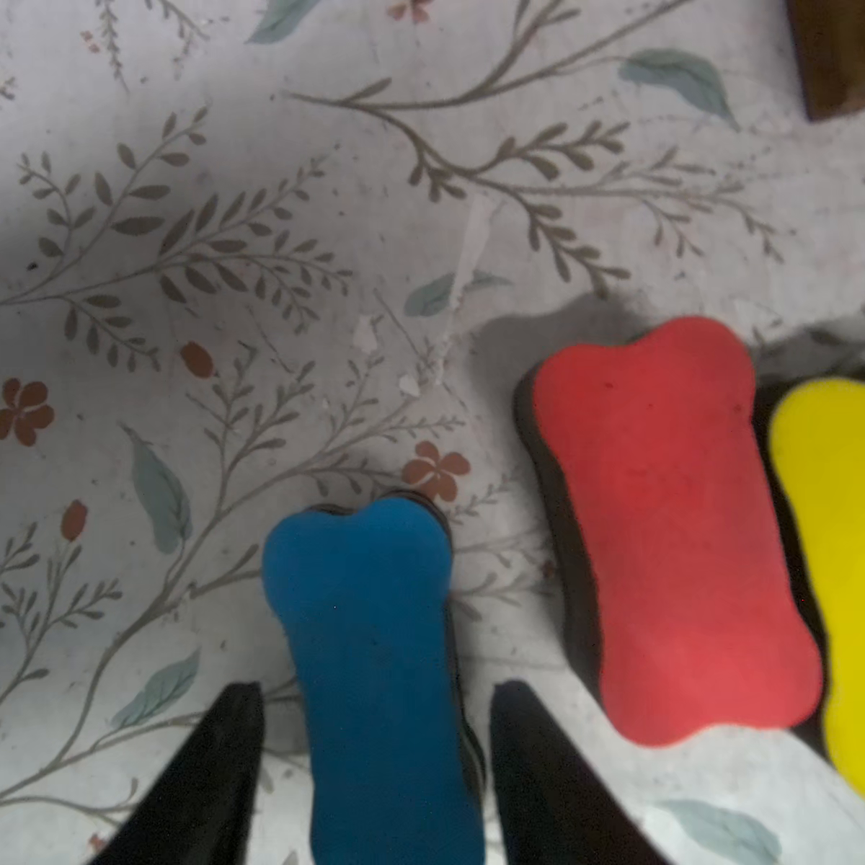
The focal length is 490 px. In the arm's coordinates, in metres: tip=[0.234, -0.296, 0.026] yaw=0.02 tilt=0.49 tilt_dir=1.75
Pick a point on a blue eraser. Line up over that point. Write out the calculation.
Blue eraser: pixel (362, 600)
Spot straight below the gripper: (368, 706)
Error right in the image: about -0.001 m
Error up in the image: about 0.021 m
Image right, in the arm's axes = (cos(yaw), sin(yaw)) = (cos(0.02), sin(0.02)) = (1.000, 0.020)
Image up, in the arm's axes = (-sin(yaw), cos(yaw)) = (-0.020, 1.000)
Move = error right * image right + error up * image up = -0.001 * (1.000, 0.020) + 0.021 * (-0.020, 1.000) = (-0.001, 0.021) m
New position = tip + move = (0.234, -0.296) + (-0.001, 0.021) = (0.233, -0.275) m
Distance to move = sqrt((-0.001)^2 + 0.021^2) = 0.021 m
Lined up before the move (within 0.02 m)? 0.021 >= 0.02, so no
